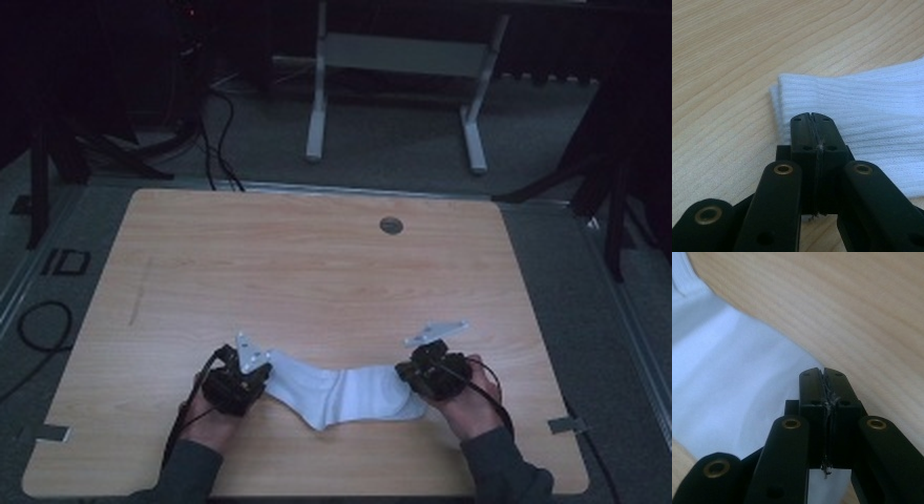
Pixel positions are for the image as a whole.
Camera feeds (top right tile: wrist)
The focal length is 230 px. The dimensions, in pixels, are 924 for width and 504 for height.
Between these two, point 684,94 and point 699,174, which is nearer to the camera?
point 699,174

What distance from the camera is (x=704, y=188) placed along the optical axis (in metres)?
0.111

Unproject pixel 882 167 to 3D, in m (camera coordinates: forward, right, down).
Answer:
(0.098, 0.036, 0.018)

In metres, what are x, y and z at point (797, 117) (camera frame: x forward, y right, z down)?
(0.095, 0.000, -0.004)

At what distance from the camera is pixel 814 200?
0.077 metres

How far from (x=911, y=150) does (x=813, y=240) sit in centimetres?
5.8

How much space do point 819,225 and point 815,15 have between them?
0.138 metres

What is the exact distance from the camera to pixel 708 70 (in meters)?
0.143

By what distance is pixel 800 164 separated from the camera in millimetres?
75

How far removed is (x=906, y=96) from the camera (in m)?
0.128

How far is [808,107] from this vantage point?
108mm

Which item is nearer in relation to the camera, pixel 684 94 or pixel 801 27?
pixel 684 94

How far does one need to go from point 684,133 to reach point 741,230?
3.70 inches

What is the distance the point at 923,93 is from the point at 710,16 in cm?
15.4

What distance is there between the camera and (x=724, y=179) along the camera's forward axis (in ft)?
0.372

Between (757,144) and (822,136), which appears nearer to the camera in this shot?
(822,136)

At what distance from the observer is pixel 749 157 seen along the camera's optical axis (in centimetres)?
11.8

